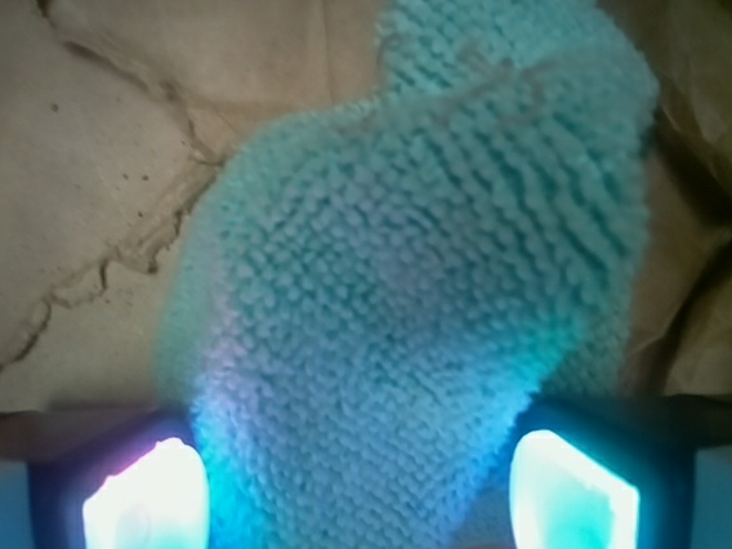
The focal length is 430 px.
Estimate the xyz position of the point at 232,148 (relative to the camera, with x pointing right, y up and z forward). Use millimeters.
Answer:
(-22, 21, 71)

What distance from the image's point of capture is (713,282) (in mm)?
79

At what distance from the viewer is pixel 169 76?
6.9 cm

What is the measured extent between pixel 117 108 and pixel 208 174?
0.018 meters

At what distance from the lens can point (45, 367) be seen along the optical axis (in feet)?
0.207

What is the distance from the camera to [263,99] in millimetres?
72

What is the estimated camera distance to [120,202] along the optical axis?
0.219 feet

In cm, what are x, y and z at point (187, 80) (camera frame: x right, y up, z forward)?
(-3.0, 3.3, 7.0)

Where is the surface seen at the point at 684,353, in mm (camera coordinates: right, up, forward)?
(59, -15, 77)

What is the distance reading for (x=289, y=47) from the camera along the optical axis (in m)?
0.071

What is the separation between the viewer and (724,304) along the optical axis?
7.9cm

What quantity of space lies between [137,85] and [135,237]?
2.6 cm

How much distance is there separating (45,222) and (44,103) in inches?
0.77

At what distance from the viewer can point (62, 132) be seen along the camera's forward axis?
65 mm

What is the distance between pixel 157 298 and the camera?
6.7cm

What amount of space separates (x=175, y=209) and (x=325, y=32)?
39 millimetres

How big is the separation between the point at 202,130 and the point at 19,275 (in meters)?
0.038
